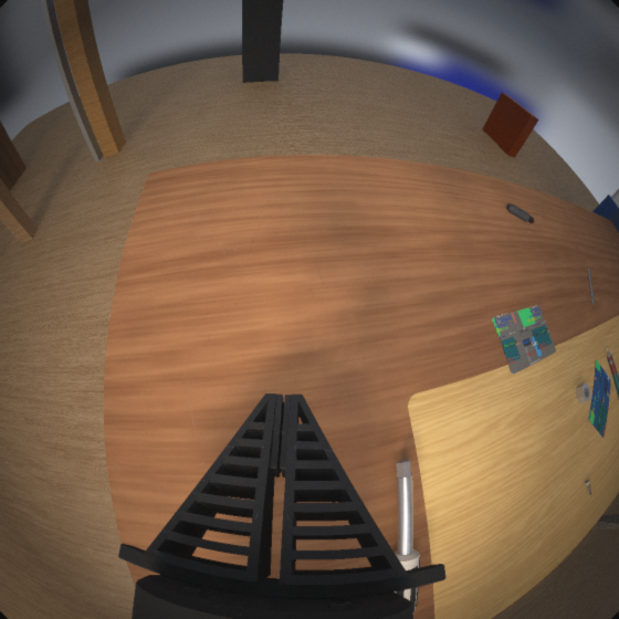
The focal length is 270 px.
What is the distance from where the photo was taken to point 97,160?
1209 mm

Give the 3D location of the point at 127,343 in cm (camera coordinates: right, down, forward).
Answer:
(-13.1, 2.4, 16.2)

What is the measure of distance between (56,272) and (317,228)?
1349mm

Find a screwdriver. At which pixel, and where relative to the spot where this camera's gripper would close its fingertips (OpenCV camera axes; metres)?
(406, 526), offset (0.067, 0.092, 0.012)

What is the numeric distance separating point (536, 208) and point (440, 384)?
1.225 feet

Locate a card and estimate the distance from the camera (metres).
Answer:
(524, 337), 0.194 metres

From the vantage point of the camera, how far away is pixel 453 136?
1719 mm

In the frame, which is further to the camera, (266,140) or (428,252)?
(266,140)

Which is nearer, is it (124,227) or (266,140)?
(124,227)

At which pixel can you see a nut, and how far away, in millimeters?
(580, 392), 167 millimeters

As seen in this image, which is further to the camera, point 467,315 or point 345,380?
point 467,315

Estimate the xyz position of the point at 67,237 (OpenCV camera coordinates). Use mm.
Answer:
(-1229, -368, 940)

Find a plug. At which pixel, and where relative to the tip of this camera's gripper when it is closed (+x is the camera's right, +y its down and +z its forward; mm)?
[520, 213], offset (293, -165, 163)

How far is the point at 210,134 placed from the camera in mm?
1347

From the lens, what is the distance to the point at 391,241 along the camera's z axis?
222 millimetres

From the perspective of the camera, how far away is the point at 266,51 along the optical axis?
5.176 feet

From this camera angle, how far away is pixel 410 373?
0.173 meters

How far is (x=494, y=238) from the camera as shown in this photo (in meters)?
0.247

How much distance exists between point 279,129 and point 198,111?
0.758 meters

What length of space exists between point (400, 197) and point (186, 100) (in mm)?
2452

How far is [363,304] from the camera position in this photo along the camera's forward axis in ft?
0.632
